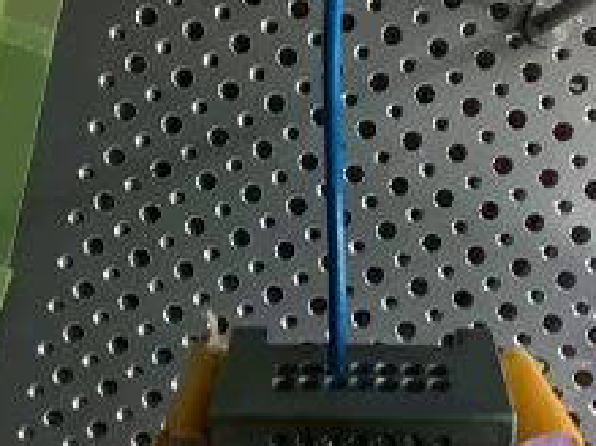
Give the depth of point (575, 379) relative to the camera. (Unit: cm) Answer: 35.5 cm.
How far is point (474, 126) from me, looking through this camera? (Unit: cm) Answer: 34.3 cm.
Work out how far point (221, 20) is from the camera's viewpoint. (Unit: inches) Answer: 13.7 in.
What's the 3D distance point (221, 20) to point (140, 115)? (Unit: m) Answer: 0.053 m.
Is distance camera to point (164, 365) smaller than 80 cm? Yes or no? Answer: Yes.
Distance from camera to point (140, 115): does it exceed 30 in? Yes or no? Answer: No.
